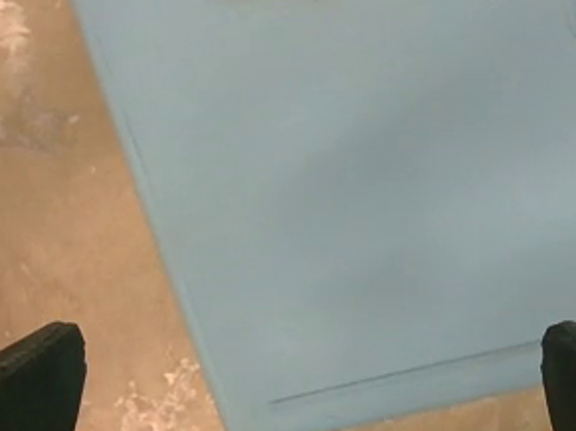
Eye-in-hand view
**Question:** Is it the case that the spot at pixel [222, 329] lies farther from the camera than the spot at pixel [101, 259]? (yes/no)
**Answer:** no

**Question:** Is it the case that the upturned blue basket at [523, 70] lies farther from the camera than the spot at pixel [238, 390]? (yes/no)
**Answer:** no

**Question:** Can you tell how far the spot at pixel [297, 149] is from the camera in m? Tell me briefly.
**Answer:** About 0.205 metres from the camera.

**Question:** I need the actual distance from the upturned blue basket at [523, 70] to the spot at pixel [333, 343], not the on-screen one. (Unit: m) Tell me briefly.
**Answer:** roughly 0.089 metres

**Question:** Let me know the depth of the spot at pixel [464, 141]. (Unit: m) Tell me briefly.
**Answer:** Estimated at 0.199 metres.

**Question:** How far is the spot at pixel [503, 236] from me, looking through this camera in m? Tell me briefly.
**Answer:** It's 0.203 metres away.

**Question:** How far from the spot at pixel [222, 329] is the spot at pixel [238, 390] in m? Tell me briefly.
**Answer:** About 0.019 metres, straight-line.

